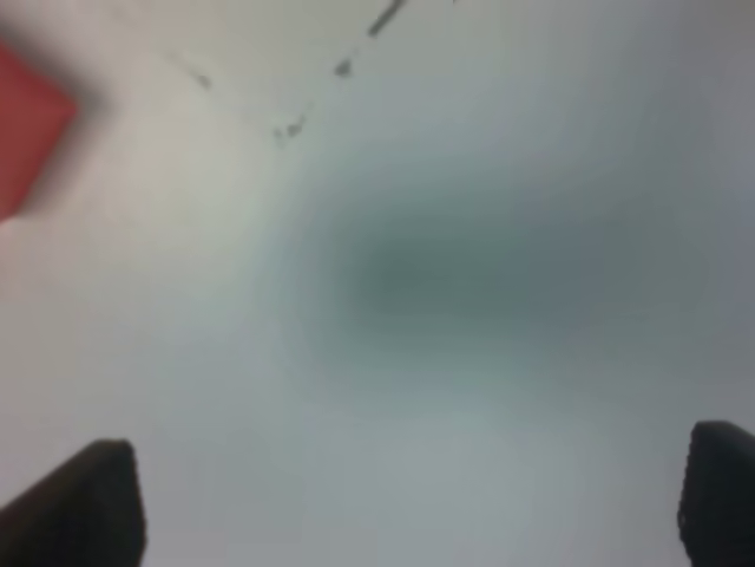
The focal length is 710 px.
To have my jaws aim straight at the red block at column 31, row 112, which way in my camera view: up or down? up
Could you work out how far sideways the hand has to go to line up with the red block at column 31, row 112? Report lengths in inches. left: 3.8
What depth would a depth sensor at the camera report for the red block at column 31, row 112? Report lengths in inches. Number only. 7.5
